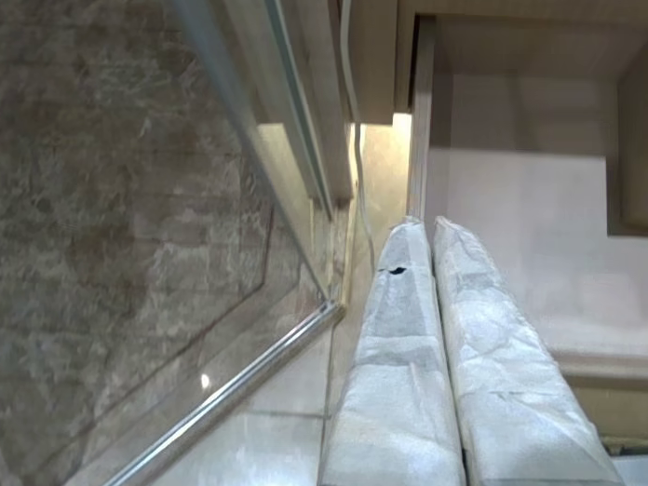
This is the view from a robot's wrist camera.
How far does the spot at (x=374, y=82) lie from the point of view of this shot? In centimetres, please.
67.0 cm
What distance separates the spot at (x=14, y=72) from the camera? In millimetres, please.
991 mm
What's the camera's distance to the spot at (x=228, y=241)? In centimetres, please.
89.6 cm
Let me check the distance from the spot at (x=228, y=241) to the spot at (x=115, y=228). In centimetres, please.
16.4 cm
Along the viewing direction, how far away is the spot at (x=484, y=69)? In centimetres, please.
70.6 cm
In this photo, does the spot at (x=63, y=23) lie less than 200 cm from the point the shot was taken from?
Yes
